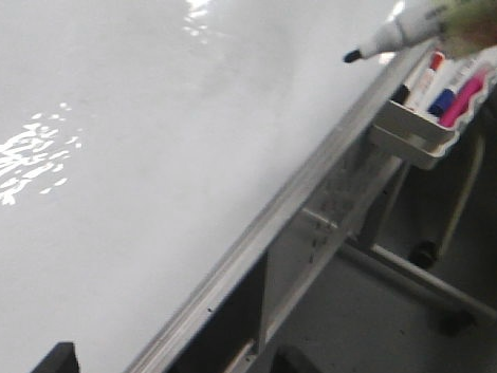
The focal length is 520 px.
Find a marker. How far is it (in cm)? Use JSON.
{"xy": [473, 87], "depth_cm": 53.7}
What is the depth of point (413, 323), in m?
1.160
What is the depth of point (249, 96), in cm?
32.4
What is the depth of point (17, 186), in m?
0.249
